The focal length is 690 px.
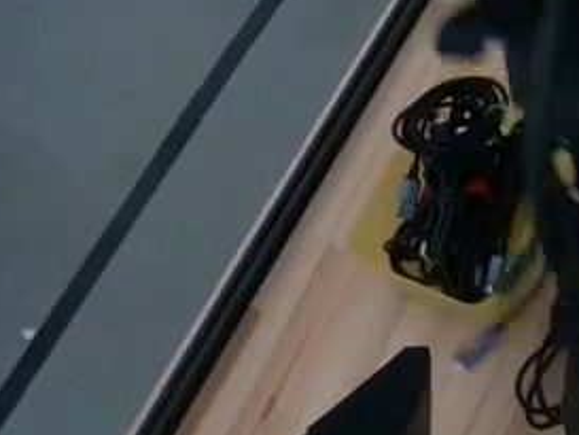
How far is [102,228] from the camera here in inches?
78.61

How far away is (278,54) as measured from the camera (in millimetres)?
2046

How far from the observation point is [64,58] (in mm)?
2415

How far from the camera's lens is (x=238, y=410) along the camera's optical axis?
57.5 centimetres

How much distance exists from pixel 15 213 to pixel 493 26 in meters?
2.015

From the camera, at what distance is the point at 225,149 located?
76.79 inches

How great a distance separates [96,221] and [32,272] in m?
0.213

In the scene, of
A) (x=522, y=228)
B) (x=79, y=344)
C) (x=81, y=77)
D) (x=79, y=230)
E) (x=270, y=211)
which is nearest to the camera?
(x=522, y=228)

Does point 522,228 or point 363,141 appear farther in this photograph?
point 363,141

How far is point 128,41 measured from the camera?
7.665 ft

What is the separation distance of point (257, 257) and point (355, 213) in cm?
9.4

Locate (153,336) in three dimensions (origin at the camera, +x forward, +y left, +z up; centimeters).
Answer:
(175.3, 31.6, -29.1)

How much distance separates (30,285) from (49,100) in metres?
0.636

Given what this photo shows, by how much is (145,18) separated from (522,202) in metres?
2.043

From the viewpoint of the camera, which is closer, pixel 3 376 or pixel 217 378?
pixel 217 378

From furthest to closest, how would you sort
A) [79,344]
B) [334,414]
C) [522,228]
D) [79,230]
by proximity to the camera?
[79,230] → [79,344] → [522,228] → [334,414]

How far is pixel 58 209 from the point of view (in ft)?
6.886

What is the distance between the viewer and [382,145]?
2.096 feet

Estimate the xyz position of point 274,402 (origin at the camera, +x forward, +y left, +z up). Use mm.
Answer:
(564, 11, -150)

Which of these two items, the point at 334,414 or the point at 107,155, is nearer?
the point at 334,414

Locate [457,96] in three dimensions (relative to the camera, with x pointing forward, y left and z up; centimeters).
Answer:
(52.9, -13.0, 9.4)

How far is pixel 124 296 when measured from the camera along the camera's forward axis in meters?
1.853

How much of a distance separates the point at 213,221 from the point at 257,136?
0.864ft
